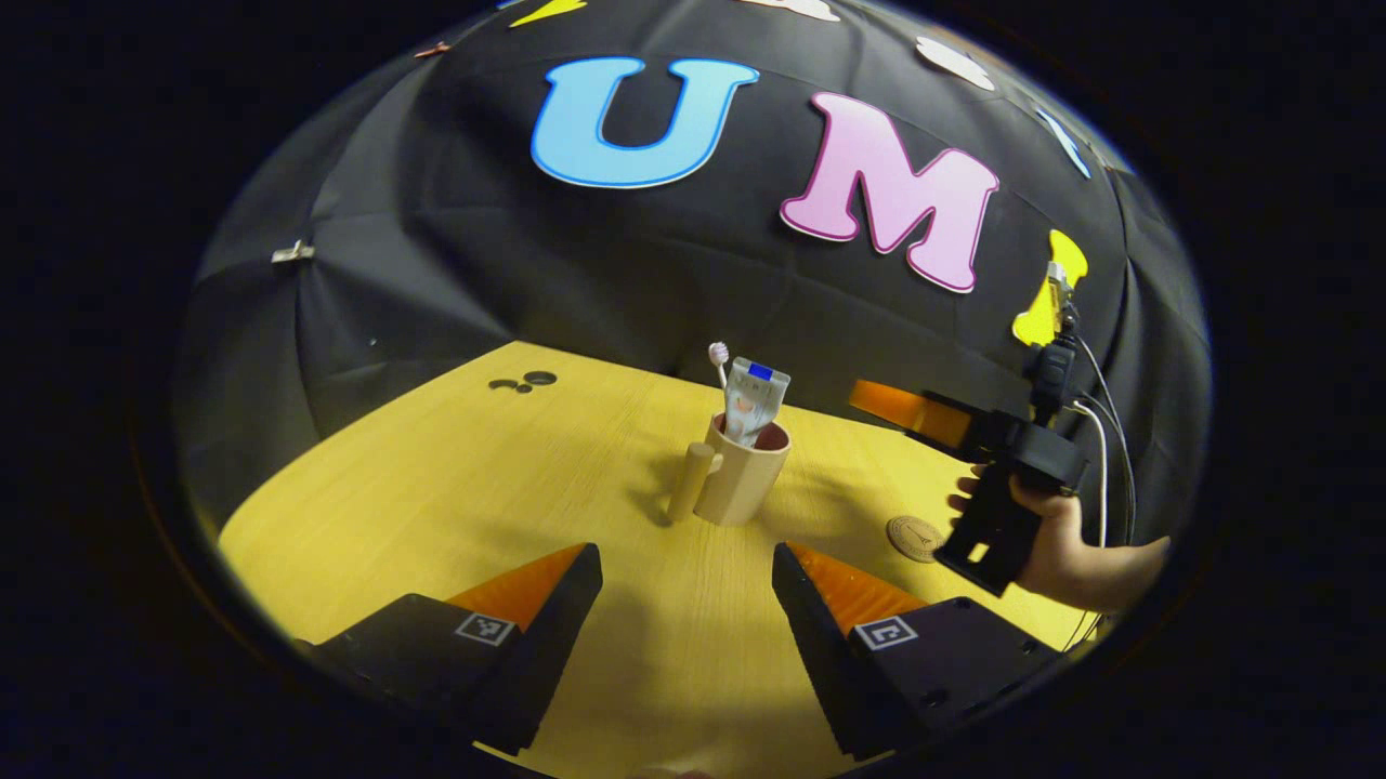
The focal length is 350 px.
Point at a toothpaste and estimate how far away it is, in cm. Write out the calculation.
Position in the image: (758, 385)
Edges: (726, 395), (776, 414)
Apparent size = sqrt((776 - 726)**2 + (414 - 395)**2) = 53 px
Actual size ~ 4.4 cm
Depth = focal length * actual size / apparent size = 350 * 4.4 / 53 = 29.1 cm
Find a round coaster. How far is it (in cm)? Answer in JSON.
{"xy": [912, 533], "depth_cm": 32.0}
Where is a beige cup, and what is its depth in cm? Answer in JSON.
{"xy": [729, 477], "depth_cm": 27.9}
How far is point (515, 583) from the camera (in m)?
0.10
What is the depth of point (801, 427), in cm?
53.6
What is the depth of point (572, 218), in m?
0.45
